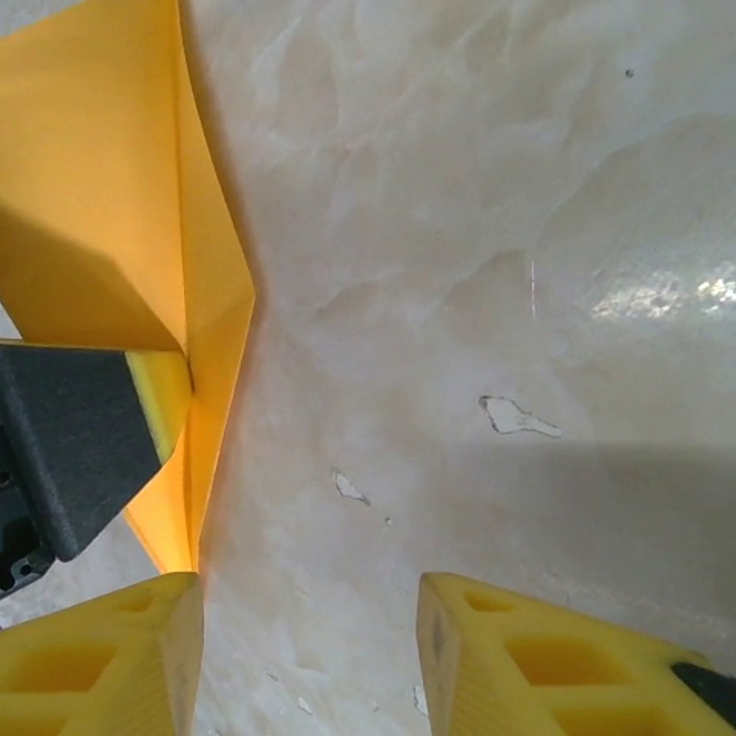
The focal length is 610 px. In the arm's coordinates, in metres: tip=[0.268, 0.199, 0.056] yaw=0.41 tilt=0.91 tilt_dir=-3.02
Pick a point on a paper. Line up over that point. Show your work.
Paper: pixel (55, 141)
Where the gripper would land: (487, 516)
Offset right in the image ≈ -0.150 m
Offset up in the image ≈ 0.086 m
Image right, in the arm's axes = (cos(yaw), sin(yaw)) = (cos(0.41), sin(0.41)) = (0.917, 0.399)
Image up, in the arm's axes = (-sin(yaw), cos(yaw)) = (-0.399, 0.917)
Move = offset right * image right + offset up * image up = -0.150 * (0.917, 0.399) + 0.086 * (-0.399, 0.917) = (-0.172, 0.019) m
Target = tip + move = (0.268, 0.199) + (-0.172, 0.019) = (0.096, 0.218) m
Length of the move = sqrt((-0.172)^2 + 0.019^2) = 0.173 m
Lined up before the move (within 0.02 m)? 0.173 >= 0.02, so no
